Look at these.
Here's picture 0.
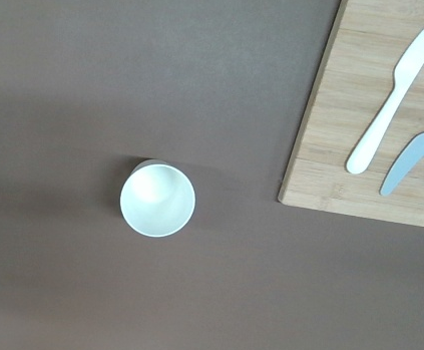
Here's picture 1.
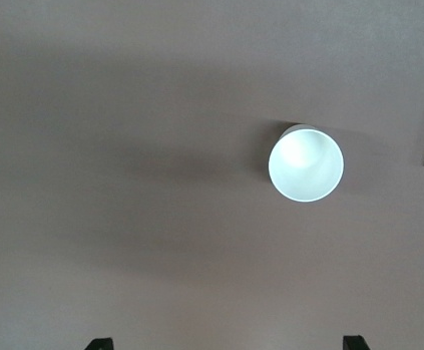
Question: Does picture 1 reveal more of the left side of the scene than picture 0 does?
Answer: Yes

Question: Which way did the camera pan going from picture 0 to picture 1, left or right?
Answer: Left

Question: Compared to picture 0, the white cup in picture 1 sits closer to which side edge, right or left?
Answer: Right

